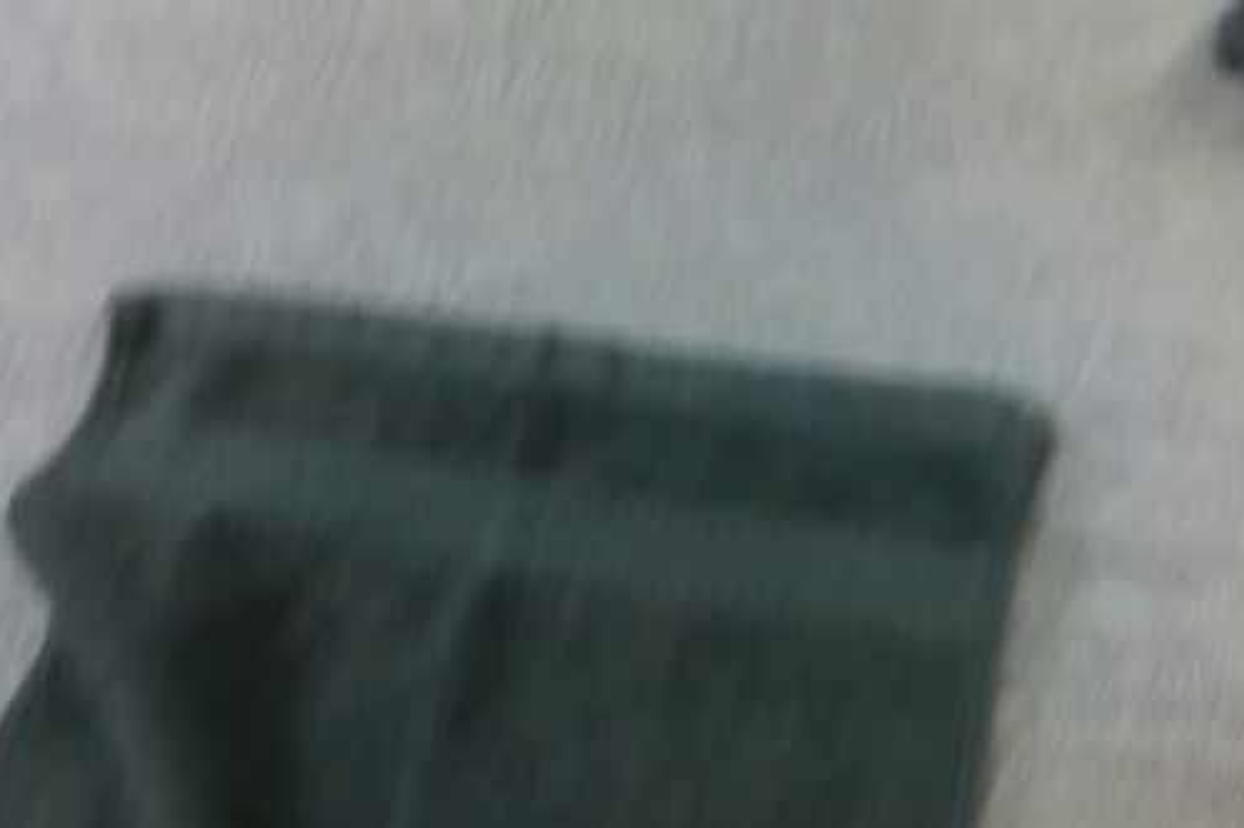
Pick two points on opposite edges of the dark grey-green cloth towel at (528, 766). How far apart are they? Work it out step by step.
Real size ≈ 27.5 cm
Opposite edges: (6, 719), (974, 807)
Size in pixels = √((974 − 6)² + (807 − 719)²) = 972 px
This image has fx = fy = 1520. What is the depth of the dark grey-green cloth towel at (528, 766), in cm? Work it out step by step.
Distance = focal length × real size / size in pixels = 1520 × 27.5 / 972 = 43.0 cm
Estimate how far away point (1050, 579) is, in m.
0.391
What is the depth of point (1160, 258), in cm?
41.0
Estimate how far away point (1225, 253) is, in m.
0.407
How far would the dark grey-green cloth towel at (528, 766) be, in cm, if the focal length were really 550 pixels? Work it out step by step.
Distance = focal length × real size / size in pixels = 550 × 27.5 / 972 = 15.6 cm
